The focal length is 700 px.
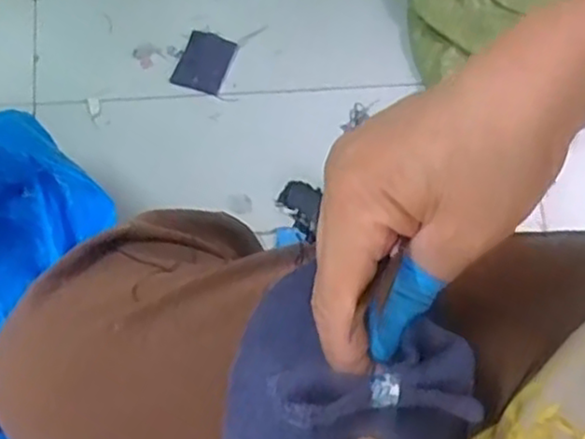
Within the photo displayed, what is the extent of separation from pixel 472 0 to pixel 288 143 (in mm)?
300

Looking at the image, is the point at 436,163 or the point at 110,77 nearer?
the point at 436,163

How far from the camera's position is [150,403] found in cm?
31.2

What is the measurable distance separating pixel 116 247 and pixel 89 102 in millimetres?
523

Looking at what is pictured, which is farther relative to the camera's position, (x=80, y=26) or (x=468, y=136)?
(x=80, y=26)

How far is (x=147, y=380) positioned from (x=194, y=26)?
68.4cm

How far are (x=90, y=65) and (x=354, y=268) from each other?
0.717m

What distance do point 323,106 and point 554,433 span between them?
0.653 metres

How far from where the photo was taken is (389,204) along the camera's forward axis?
0.241 metres

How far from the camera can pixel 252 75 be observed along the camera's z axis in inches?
35.11

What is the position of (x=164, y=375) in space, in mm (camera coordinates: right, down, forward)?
(-57, 70, 311)

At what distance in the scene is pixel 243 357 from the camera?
301 mm

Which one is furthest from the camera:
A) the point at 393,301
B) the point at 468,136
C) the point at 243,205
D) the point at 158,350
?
the point at 243,205

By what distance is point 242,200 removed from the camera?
2.773ft

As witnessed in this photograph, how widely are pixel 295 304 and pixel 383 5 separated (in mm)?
717

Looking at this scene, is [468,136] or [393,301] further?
[393,301]

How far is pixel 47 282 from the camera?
35.3cm

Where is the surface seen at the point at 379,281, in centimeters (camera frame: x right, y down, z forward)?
(3.1, 2.2, 25.5)

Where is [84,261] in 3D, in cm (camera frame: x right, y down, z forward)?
(-11.2, 2.3, 37.3)

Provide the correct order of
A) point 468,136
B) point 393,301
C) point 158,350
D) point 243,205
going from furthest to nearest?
point 243,205 → point 158,350 → point 393,301 → point 468,136

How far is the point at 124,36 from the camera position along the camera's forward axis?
899 millimetres

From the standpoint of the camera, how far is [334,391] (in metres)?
0.250

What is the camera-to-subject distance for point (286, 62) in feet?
2.952
